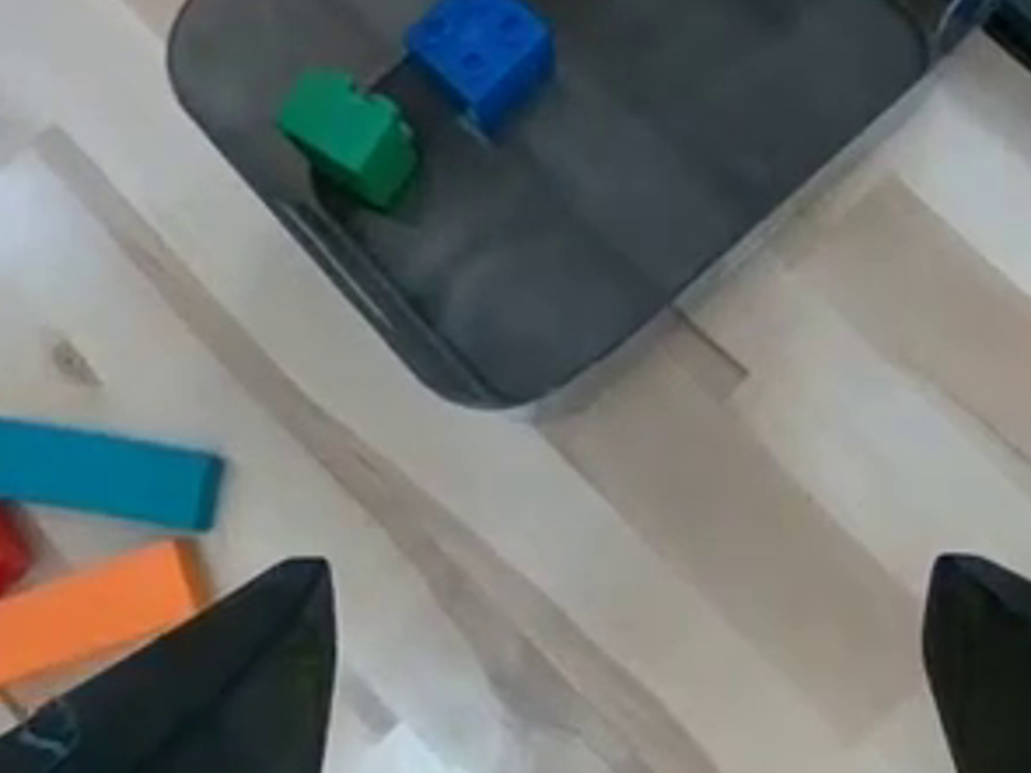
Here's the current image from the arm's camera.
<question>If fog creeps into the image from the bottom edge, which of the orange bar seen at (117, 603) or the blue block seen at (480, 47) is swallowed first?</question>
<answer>The orange bar</answer>
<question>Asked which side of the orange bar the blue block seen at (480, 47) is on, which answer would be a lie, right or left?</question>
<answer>Left</answer>
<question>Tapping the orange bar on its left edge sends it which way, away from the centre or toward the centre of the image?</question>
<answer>Toward the centre</answer>
